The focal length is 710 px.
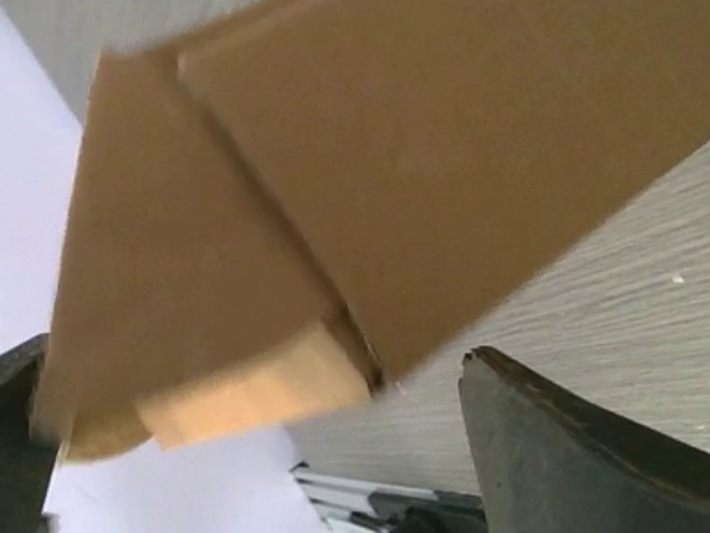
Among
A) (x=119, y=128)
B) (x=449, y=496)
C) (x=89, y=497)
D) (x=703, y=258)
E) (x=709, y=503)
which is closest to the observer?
(x=709, y=503)

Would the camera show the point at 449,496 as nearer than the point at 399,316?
No

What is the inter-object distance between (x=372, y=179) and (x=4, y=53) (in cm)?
87.0

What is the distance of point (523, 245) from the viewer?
0.128 m

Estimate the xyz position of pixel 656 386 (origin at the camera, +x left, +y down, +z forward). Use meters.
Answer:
(-0.134, 0.054, 0.330)

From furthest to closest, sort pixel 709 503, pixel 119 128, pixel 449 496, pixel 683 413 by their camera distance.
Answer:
pixel 449 496
pixel 683 413
pixel 119 128
pixel 709 503

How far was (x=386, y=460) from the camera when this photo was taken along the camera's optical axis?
62.1 cm

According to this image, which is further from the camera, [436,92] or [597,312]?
[597,312]

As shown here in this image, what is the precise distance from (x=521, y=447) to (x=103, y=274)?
7.3 cm

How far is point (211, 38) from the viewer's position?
11.7 centimetres

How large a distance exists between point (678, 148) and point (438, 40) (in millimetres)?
54

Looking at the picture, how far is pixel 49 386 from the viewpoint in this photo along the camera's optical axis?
103mm

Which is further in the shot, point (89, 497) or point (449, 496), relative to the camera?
point (89, 497)

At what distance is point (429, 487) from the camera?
0.581m

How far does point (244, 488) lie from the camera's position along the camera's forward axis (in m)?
0.849

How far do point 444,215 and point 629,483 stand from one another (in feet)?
0.178

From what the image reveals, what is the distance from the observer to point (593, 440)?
0.097 m

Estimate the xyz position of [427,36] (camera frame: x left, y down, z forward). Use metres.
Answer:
(-0.013, -0.042, 0.131)

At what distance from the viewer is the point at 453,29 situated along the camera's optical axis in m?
0.134

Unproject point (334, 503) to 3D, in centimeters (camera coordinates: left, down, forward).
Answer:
(2.5, 27.2, 80.8)

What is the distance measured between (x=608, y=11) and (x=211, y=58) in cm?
8.4

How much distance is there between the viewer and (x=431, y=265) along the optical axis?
0.396 feet

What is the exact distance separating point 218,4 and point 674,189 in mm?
290
